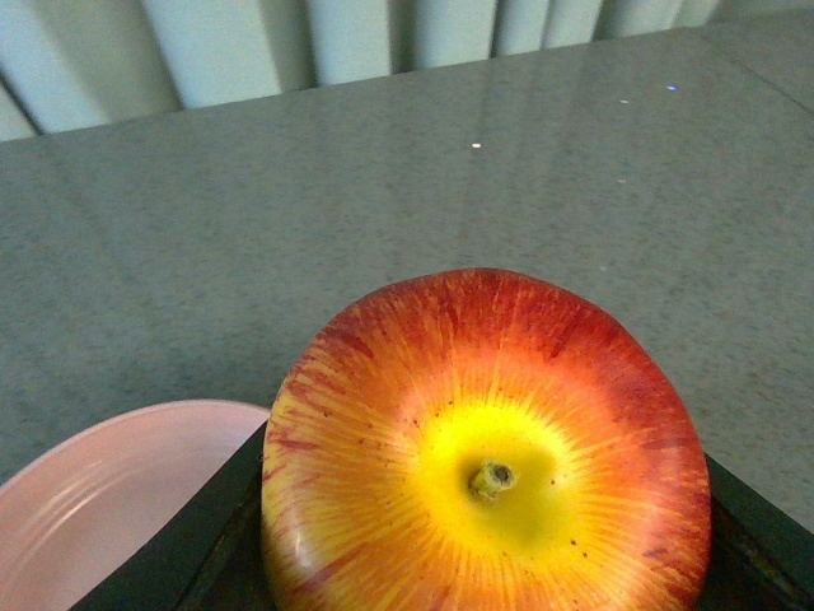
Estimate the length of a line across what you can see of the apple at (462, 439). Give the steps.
True size ≈ 6.2 cm
Edges: (265, 439), (697, 439)
Size in pixels = 697 − 265 = 432 px
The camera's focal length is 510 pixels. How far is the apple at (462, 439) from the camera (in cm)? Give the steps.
Depth = focal length × true size ÷ size in pixels = 510 × 6.2 ÷ 432 = 7.3 cm
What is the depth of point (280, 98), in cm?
47.9
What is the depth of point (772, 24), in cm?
59.9
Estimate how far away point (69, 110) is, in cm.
42.4
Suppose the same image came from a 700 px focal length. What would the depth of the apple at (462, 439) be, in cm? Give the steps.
Depth = focal length × true size ÷ size in pixels = 700 × 6.2 ÷ 432 = 10.0 cm
